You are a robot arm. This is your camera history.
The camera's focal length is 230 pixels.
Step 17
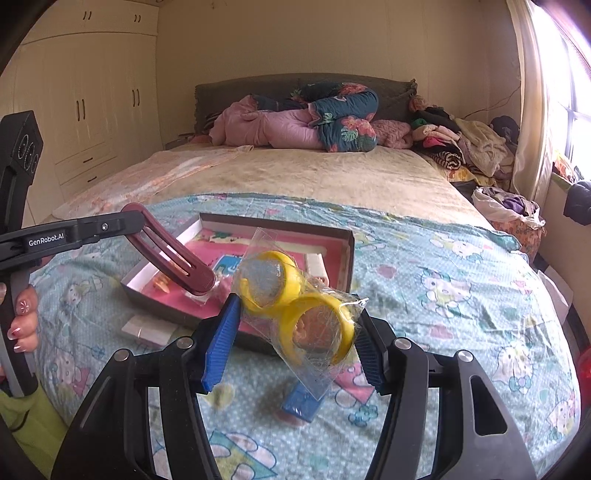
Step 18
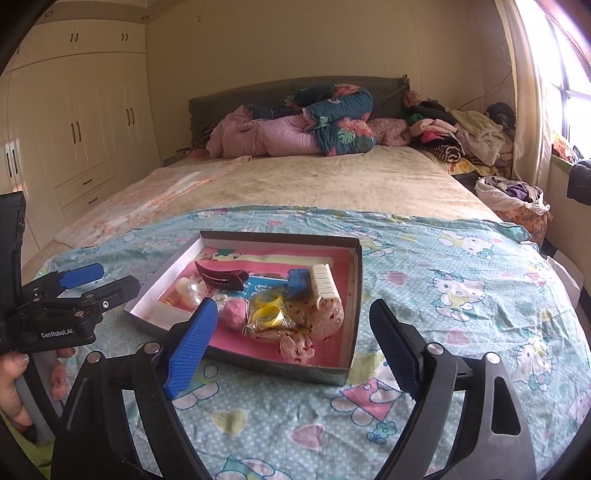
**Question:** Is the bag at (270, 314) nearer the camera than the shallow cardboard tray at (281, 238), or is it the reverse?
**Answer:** the bag

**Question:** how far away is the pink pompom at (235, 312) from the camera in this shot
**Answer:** I'd say 245 millimeters.

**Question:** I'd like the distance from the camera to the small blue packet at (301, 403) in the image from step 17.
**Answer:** 160 millimeters, roughly.

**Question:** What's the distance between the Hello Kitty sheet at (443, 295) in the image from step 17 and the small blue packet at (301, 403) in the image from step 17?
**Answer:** Around 251 millimeters, point to point.

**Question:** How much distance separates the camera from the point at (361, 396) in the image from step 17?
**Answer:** 175 millimeters, roughly.

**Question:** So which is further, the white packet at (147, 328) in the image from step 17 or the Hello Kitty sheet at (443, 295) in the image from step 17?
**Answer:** Looks like the Hello Kitty sheet.

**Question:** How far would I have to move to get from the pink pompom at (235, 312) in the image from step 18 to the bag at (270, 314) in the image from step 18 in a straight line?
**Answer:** The distance is about 41 millimeters.

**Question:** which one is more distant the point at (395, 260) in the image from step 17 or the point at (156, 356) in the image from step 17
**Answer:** The more distant is the point at (395, 260) in the image from step 17.

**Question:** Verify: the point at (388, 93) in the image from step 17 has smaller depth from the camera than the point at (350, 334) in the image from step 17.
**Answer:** No

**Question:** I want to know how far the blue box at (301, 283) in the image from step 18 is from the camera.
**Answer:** The blue box at (301, 283) in the image from step 18 sits about 286 millimeters away.

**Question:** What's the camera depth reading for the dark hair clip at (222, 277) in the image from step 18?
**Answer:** Around 313 millimeters.

